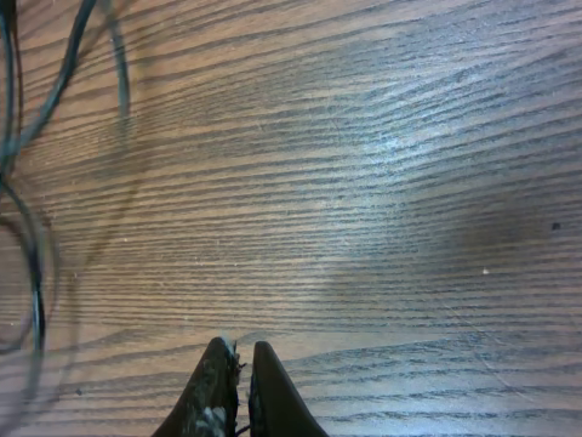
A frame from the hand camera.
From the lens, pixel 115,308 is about 198 mm away.
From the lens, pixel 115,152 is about 189 mm away.
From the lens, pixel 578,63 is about 129 mm away.
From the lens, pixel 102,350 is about 204 mm away.
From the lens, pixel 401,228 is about 149 mm away.
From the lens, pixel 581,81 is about 129 mm away.
